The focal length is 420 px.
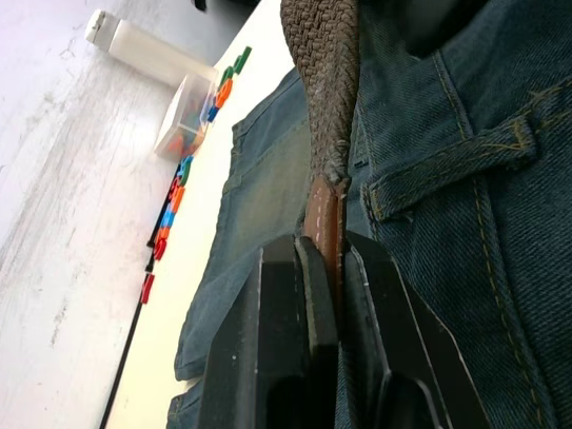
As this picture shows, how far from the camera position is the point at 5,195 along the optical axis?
58.7cm

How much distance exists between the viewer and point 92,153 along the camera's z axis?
2.182 ft

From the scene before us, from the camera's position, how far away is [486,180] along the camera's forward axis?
134 mm

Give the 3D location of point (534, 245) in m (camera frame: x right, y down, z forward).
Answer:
(0.071, 0.009, 0.114)

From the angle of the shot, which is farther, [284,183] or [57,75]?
[57,75]

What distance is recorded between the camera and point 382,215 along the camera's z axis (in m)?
0.16

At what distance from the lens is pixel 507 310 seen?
11.3cm

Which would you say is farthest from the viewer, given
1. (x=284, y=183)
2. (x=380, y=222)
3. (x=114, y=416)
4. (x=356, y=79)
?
(x=114, y=416)

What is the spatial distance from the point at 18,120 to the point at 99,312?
0.31 m

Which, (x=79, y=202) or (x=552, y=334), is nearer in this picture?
(x=552, y=334)

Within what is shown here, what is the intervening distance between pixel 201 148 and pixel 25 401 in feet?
1.37

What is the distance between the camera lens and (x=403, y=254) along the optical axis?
5.96 inches

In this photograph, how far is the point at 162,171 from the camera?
0.71 meters

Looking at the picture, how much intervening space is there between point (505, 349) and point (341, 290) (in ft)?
0.21

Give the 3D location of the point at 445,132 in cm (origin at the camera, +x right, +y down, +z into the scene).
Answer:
(6.4, -3.3, 16.4)

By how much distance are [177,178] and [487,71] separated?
0.61 m

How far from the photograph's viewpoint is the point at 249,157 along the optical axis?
1.496 feet

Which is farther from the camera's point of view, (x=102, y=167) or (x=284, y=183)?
(x=102, y=167)

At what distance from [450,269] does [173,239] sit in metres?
0.53

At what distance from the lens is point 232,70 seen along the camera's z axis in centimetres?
67.5

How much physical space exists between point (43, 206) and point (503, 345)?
0.64m

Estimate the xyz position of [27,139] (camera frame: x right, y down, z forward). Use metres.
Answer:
(-0.380, -0.110, 0.627)

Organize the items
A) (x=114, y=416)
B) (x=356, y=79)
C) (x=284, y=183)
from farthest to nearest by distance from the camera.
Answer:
(x=114, y=416), (x=284, y=183), (x=356, y=79)
